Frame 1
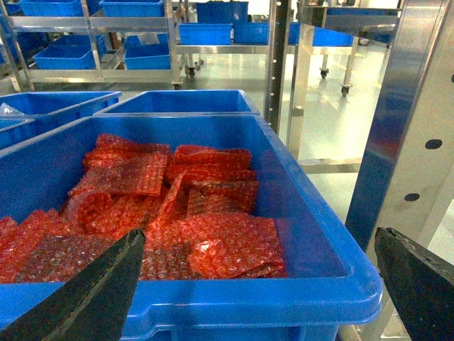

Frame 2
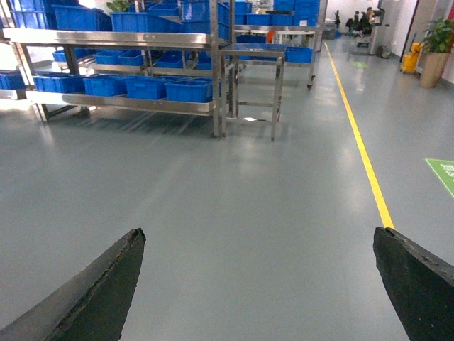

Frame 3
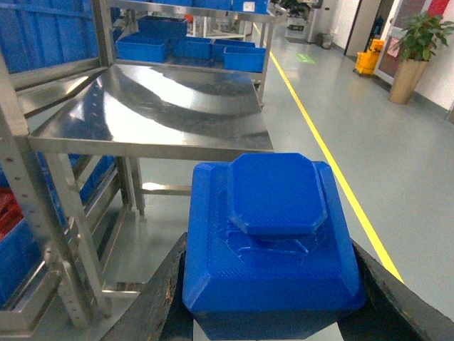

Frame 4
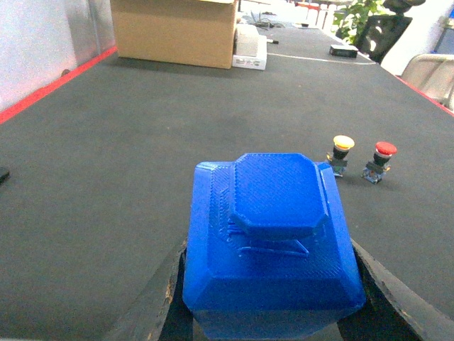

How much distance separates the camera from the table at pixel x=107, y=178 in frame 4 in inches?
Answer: ~20.6 inches
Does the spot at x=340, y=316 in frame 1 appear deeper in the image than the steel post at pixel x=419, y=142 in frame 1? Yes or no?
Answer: No
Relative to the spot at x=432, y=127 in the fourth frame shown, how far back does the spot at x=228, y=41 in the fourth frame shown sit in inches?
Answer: ~8.7 inches
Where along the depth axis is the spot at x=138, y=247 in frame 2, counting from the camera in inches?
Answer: ~3.7 inches
